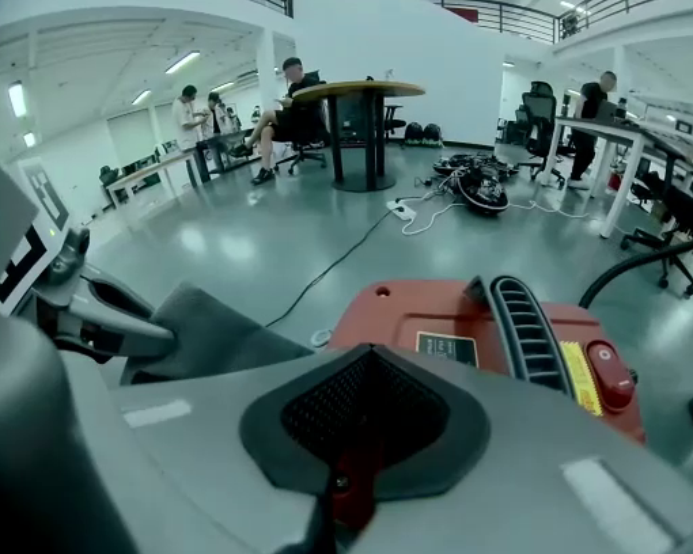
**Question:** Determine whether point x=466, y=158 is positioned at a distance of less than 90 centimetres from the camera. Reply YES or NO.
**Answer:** NO

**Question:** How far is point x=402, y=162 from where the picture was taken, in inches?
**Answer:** I'd estimate 80.0 inches.

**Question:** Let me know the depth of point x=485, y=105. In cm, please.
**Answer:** Roughly 215.0 centimetres.

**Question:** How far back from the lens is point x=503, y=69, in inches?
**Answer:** 64.3 inches.

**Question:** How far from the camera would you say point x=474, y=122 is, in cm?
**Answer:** About 241.8 centimetres.

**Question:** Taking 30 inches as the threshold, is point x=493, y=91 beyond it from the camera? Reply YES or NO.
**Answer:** YES

